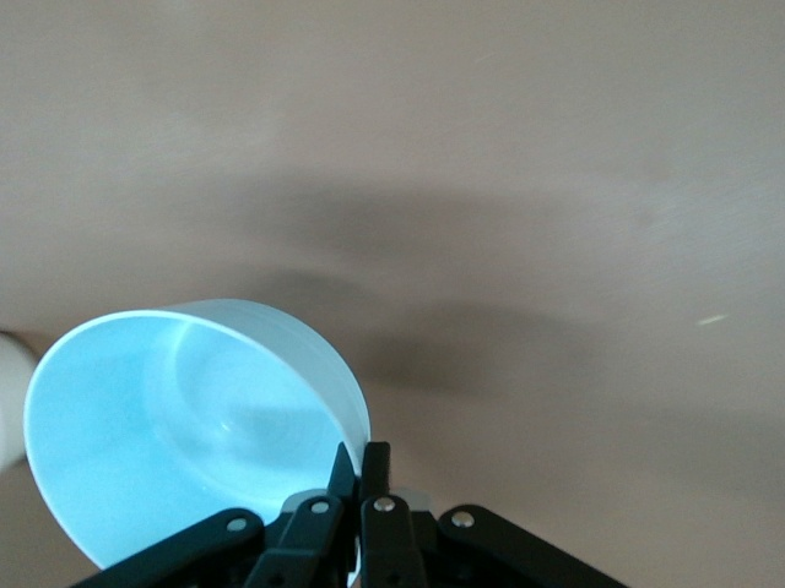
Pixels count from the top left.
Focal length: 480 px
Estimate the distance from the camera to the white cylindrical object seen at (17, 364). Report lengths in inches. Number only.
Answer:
13.1
